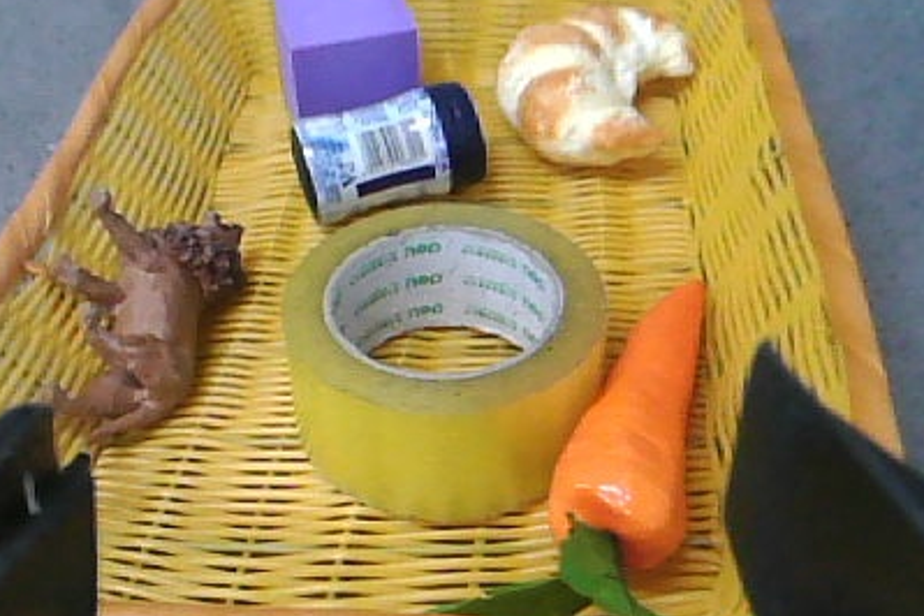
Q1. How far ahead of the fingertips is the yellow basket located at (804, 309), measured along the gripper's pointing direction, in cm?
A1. approx. 23.5 centimeters

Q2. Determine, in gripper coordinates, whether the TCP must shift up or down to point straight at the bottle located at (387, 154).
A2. down

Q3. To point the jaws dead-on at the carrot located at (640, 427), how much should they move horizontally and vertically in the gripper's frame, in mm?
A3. 75 millimeters to the right / 126 millimeters down

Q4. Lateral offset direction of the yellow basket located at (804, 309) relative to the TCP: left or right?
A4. right

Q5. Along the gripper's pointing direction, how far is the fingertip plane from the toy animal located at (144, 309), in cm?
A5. approx. 27.4 centimeters

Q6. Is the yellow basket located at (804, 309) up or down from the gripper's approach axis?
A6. down

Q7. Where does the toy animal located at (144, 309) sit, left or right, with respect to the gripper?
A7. left

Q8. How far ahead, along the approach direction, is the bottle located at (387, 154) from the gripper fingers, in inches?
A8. approx. 13.9 inches

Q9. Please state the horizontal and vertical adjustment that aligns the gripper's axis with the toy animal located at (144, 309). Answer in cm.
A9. 9.1 centimeters to the left / 12.5 centimeters down

